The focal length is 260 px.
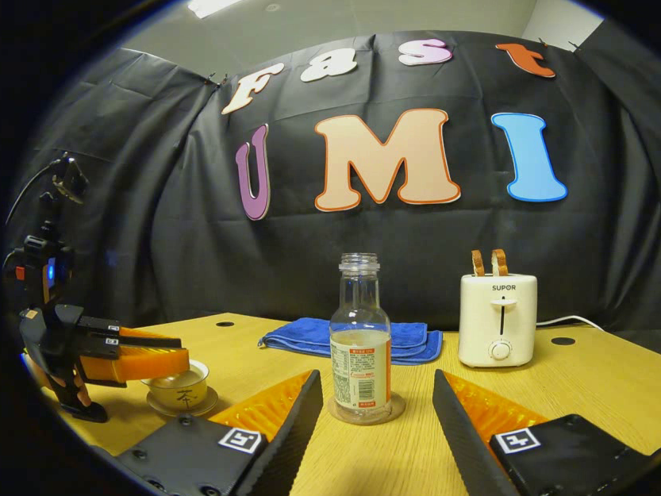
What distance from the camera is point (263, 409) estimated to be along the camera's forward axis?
0.302ft

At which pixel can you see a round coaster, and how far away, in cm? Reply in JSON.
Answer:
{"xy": [394, 411], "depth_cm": 22.4}

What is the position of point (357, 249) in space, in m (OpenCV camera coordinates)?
(0.069, 0.004, 0.643)

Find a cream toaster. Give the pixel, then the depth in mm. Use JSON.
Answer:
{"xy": [499, 317], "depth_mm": 285}

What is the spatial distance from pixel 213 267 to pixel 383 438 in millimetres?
890

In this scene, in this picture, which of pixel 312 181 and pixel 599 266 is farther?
pixel 312 181

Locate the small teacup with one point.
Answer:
(182, 392)

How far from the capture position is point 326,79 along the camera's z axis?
770 mm

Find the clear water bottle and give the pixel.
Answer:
(360, 338)

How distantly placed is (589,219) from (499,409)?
62.7cm

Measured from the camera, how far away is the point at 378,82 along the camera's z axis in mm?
657

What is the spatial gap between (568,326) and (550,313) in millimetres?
74

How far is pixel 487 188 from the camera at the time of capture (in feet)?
1.612

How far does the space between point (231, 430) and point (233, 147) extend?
107.8 cm

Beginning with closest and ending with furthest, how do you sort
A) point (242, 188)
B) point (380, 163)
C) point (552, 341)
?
point (552, 341) < point (380, 163) < point (242, 188)

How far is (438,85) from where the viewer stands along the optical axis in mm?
559

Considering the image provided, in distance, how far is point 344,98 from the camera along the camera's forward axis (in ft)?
2.312

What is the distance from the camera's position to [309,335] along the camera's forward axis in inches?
21.43

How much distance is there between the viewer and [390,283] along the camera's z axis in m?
0.597

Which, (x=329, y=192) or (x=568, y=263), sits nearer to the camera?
(x=568, y=263)

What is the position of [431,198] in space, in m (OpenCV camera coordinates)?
(0.234, -0.139, 0.555)

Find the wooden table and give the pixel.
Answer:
(589, 394)
